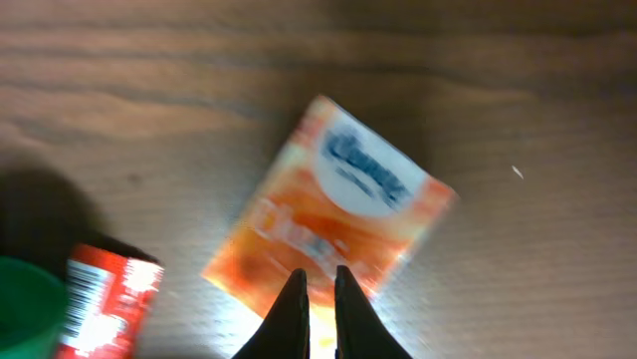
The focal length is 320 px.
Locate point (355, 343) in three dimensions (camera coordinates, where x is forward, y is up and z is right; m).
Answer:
(0.060, -0.031, 0.008)

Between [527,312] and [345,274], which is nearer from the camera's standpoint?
[345,274]

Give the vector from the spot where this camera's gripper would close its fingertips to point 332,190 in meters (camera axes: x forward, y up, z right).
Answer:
(0.005, 0.031, 0.006)

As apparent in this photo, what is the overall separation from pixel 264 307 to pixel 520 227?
0.342ft

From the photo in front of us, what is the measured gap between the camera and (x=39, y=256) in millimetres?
140

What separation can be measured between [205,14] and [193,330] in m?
0.132

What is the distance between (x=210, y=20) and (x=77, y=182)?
0.291ft

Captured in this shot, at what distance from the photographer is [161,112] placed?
13.2 cm

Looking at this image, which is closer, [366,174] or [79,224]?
[366,174]

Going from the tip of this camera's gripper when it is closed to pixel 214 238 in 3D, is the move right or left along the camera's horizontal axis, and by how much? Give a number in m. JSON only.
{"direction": "left", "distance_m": 0.042}

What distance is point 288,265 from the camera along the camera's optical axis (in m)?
0.102

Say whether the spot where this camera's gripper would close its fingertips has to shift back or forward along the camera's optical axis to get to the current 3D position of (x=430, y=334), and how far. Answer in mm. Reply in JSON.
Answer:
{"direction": "forward", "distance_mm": 40}

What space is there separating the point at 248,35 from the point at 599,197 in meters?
0.153

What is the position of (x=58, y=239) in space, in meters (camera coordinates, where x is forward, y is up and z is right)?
(0.139, -0.027, -0.112)

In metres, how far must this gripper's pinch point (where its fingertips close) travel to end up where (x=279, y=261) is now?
0.016

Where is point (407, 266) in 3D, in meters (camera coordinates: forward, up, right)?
(0.133, -0.036, 0.038)

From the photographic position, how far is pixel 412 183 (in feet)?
0.325

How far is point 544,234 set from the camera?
129mm

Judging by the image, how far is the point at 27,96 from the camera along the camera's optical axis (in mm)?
134

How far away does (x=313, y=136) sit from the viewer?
10.1cm

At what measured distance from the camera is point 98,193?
136 mm

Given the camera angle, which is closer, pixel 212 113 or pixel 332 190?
pixel 332 190

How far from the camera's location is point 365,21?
125 millimetres

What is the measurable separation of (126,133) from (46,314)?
0.242 feet

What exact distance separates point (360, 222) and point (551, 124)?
8.9 cm
